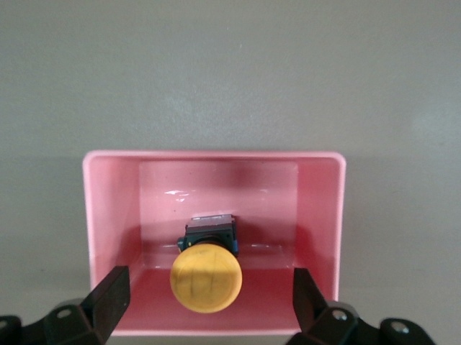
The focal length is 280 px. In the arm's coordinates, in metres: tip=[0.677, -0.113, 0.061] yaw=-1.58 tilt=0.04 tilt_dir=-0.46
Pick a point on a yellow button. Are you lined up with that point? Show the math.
Yellow button: at (207, 276)
Where the gripper would land: (213, 274)
Gap right in the image ≈ -0.003 m
Gap up in the image ≈ 0.007 m
Image right, in the arm's axes = (cos(yaw), sin(yaw)) = (cos(-1.58), sin(-1.58)) = (-0.009, -1.000)
Image up, in the arm's axes = (-sin(yaw), cos(yaw)) = (1.000, -0.009)
Move = gap right × image right + gap up × image up = -0.003 × (-0.009, -1.000) + 0.007 × (1.000, -0.009) = (0.007, 0.003) m
New position = tip + move = (0.677, -0.113) + (0.007, 0.003) = (0.684, -0.110) m
Length of the move = √(0.007² + 0.003²) = 0.008 m
Lined up (within 0.02 m)? 0.008 < 0.02, so yes
